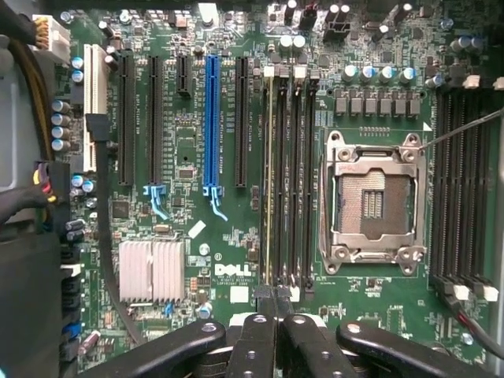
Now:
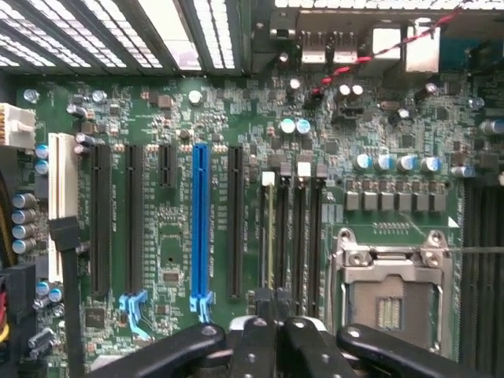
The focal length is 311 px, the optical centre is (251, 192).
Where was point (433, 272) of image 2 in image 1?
[410, 166]
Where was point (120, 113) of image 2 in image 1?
[143, 33]
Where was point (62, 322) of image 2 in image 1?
[93, 213]
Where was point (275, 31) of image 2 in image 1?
out of view
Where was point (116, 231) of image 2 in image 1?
[139, 133]
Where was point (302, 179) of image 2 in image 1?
[298, 81]
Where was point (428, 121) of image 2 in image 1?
[406, 40]
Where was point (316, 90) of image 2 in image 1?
[310, 6]
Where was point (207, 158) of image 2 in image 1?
[218, 67]
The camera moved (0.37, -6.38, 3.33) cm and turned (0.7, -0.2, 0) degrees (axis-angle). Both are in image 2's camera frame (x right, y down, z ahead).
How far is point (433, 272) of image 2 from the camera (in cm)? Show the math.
Same point in image 1: (410, 166)
Lens distortion: small
Corrected for the turn = (410, 166) rotated by (-0.7, 0.2, 0) degrees = (411, 170)
Shift in y = 170 - 272 = -102 px
Pixels from centre = 170 - 192 = -22 px
Depth = (focal length * move down - pixels from centre * move ahead) / shift = (311 * (-6.38) - (-22) * 3.33) / (-102) = (-1984.18 - (-73.26)) / (-102) = -1910.92 / (-102) = 18.7 cm
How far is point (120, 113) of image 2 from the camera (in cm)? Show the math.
Same point in image 1: (143, 33)
Lens distortion: small
Corrected for the turn = (143, 33) rotated by (-0.7, 0.2, 0) degrees = (145, 38)
Shift in y = 38 - 113 = -75 px
Pixels from centre = 38 - 192 = -154 px
Depth = (focal length * move down - pixels from centre * move ahead) / shift = (311 * (-6.38) - (-154) * 3.33) / (-75) = (-1984.18 - (-512.82)) / (-75) = -1471.36 / (-75) = 19.6 cm
